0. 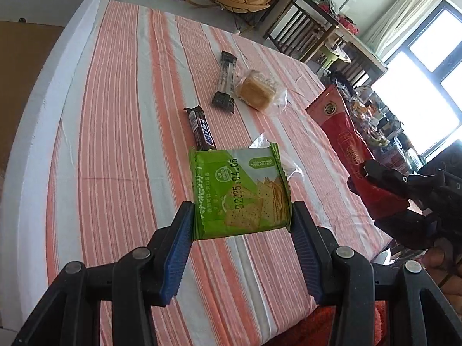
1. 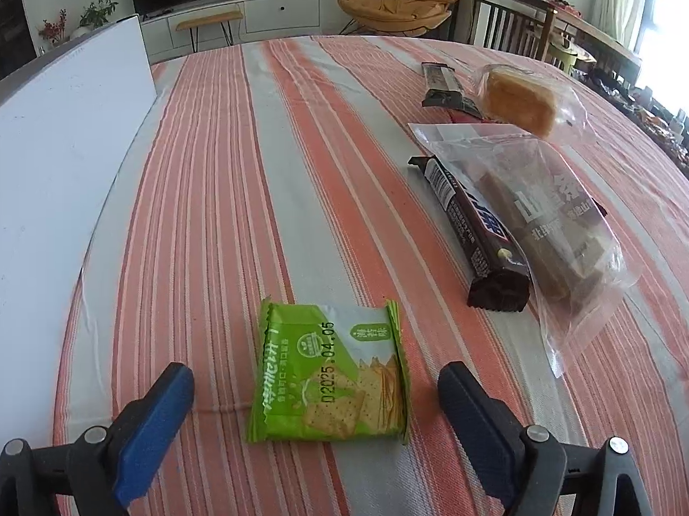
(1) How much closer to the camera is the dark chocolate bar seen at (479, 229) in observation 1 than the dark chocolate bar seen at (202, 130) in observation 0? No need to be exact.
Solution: 20 cm.
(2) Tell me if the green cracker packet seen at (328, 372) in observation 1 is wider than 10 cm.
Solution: No.
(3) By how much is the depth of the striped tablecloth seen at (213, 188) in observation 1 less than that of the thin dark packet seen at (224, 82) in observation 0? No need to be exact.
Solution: 28 cm.
